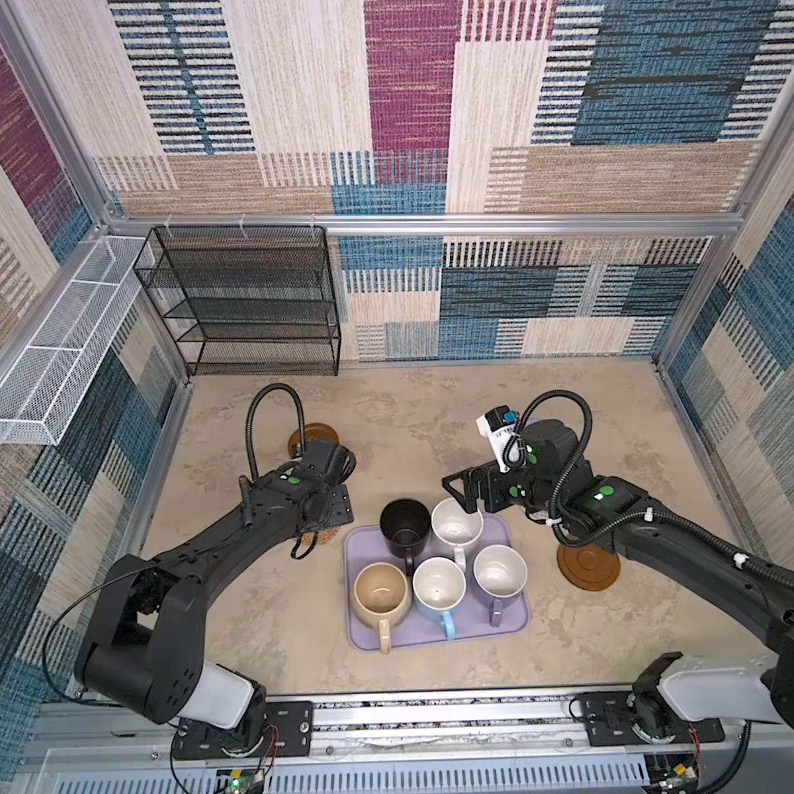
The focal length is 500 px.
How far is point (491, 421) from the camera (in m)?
0.73
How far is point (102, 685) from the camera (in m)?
0.44
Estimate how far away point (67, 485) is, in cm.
84.3
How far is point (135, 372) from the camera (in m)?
1.06
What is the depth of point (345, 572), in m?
0.89
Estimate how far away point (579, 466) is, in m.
0.62
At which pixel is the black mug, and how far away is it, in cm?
(405, 527), 93.1 cm
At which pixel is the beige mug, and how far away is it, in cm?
(381, 591), 86.9 cm
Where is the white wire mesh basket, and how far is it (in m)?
(34, 400), 0.714 m
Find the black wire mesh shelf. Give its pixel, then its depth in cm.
(235, 300), 112.1 cm
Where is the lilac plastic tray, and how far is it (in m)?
(448, 579), 0.807 m
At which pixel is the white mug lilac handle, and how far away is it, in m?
(499, 572), 0.881 m
